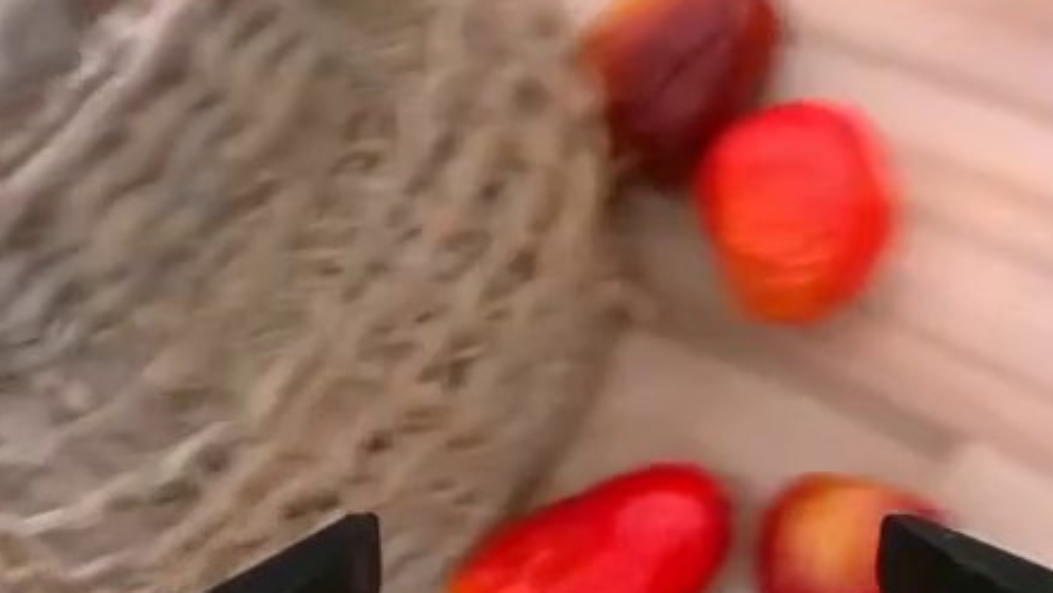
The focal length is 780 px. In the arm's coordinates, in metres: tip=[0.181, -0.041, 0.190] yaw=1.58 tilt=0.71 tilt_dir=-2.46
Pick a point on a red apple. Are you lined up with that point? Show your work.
Red apple: pixel (820, 539)
Going straight down, the gripper lands at: (824, 546)
Offset right in the image ≈ -0.001 m
Offset up in the image ≈ 0.002 m
Image right, in the arm's axes = (cos(yaw), sin(yaw)) = (cos(1.58), sin(1.58)) = (-0.009, 1.000)
Image up, in the arm's axes = (-sin(yaw), cos(yaw)) = (-1.000, -0.009)
Move = offset right × image right + offset up × image up = -0.001 × (-0.009, 1.000) + 0.002 × (-1.000, -0.009) = (-0.002, -0.001) m
New position = tip + move = (0.181, -0.041) + (-0.002, -0.001) = (0.179, -0.042) m
Length of the move = √((-0.002)² + (-0.001)²) = 0.002 m
Lined up (within 0.02 m)? 0.002 < 0.02, so yes
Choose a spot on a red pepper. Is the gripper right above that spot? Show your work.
Red pepper: pixel (592, 567)
Going straight down, the gripper lands at: (824, 546)
Offset right in the image ≈ -0.077 m
Offset up in the image ≈ -0.008 m
Image right, in the arm's axes = (cos(yaw), sin(yaw)) = (cos(1.58), sin(1.58)) = (-0.009, 1.000)
Image up, in the arm's axes = (-sin(yaw), cos(yaw)) = (-1.000, -0.009)
Move = offset right × image right + offset up × image up = -0.077 × (-0.009, 1.000) + (-0.008) × (-1.000, -0.009) = (0.009, -0.077) m
New position = tip + move = (0.181, -0.041) + (0.009, -0.077) = (0.190, -0.118) m
Length of the move = √(0.009² + (-0.077)²) = 0.078 m
Lined up (within 0.02 m)? 0.078 ≥ 0.02, so no
